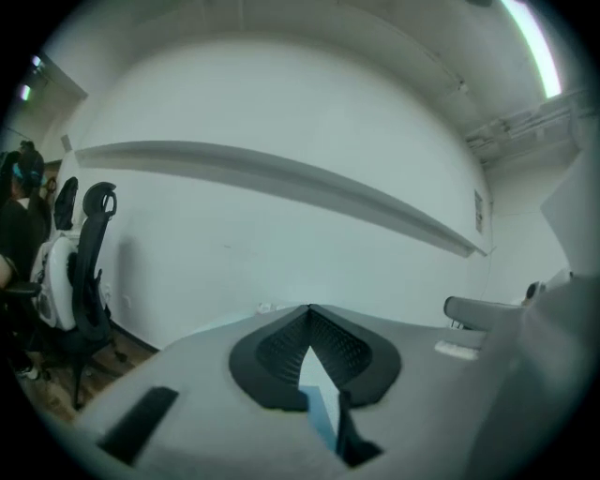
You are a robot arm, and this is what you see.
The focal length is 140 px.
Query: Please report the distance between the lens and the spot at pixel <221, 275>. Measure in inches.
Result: 28.8 inches
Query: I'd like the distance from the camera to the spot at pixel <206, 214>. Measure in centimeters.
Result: 71.6 centimeters
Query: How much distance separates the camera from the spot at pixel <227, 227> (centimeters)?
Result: 74.1 centimeters
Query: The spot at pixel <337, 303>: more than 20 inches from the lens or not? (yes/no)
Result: yes
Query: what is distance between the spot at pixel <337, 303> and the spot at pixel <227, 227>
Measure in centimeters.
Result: 82.3 centimeters
